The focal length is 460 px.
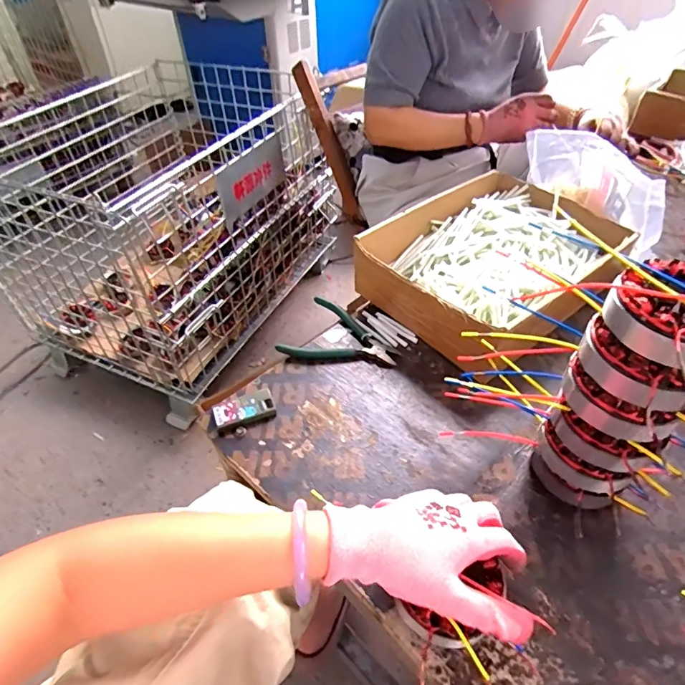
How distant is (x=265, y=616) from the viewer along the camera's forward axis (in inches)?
14.60

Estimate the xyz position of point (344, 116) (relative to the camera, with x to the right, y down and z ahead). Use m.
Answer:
(0.004, -0.546, 1.107)

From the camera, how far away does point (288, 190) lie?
121.2 centimetres

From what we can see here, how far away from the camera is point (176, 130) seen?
1513 mm

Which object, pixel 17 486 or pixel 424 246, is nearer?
pixel 424 246

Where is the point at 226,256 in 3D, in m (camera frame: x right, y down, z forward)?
(-0.265, -0.196, 1.049)

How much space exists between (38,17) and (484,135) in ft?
7.181

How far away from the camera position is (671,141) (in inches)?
38.43

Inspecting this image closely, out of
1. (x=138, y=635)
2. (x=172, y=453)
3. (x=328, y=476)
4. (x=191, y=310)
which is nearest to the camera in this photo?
(x=138, y=635)

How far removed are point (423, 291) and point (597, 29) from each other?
1336mm

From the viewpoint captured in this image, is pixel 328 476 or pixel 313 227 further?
pixel 313 227

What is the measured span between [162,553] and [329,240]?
51.66 inches

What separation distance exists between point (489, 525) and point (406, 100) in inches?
32.56

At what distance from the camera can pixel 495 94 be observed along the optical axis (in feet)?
3.159

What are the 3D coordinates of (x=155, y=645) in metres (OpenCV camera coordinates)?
(-0.135, 0.220, 0.332)

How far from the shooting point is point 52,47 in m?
2.201

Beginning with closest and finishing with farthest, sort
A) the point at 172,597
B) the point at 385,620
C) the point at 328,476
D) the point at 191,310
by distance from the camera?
the point at 172,597, the point at 385,620, the point at 328,476, the point at 191,310

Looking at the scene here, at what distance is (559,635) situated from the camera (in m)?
0.366

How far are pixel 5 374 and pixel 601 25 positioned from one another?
2.011m

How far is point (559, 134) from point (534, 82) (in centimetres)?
50.0

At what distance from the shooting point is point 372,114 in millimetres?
880

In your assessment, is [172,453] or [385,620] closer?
[385,620]

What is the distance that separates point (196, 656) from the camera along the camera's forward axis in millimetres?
328
